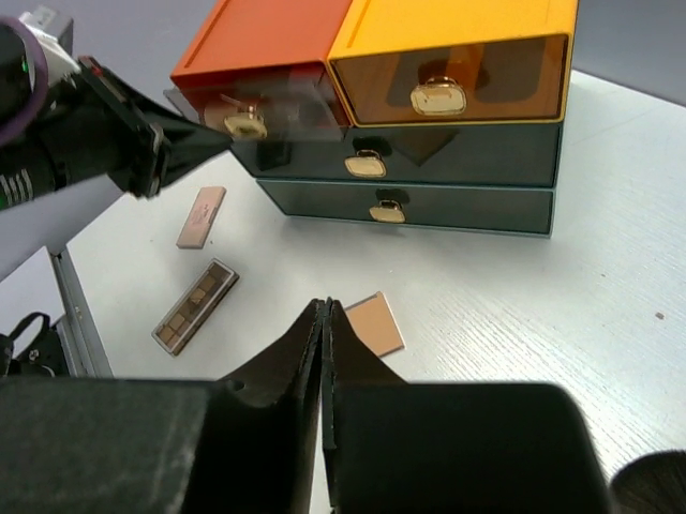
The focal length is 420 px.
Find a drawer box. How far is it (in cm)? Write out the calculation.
Pixel: (444, 61)
Edge pixels: (328, 63), (569, 63)
Size in pixels = 569 - 328 = 241 px
Actual size: about 16.2 cm
Depth = focal length * actual size / size in pixels = 420 * 16.2 / 241 = 28.2 cm
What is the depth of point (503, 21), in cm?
26.1
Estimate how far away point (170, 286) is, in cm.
59.2
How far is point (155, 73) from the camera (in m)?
0.693
